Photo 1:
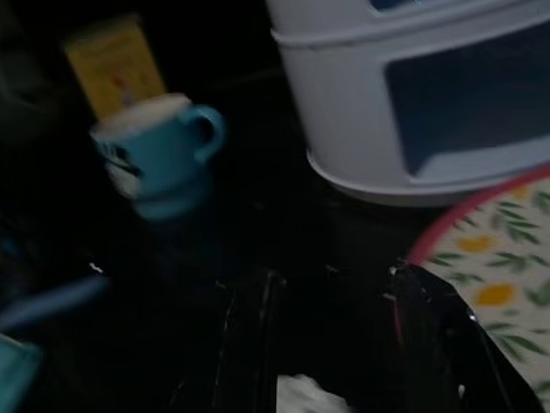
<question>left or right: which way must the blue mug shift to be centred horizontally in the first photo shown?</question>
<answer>Right.</answer>
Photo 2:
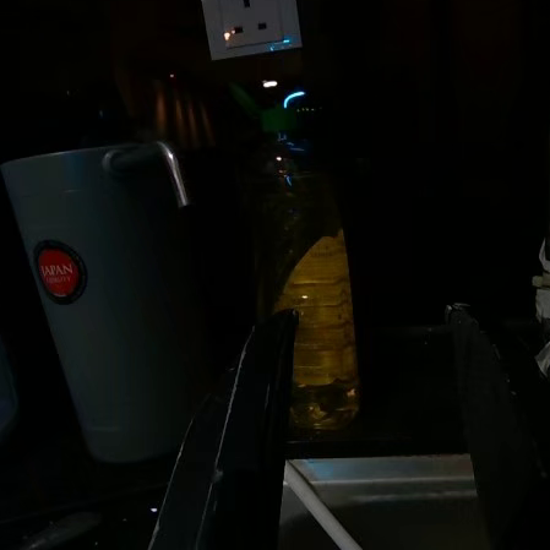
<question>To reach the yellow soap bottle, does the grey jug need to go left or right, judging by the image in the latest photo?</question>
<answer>Right.</answer>
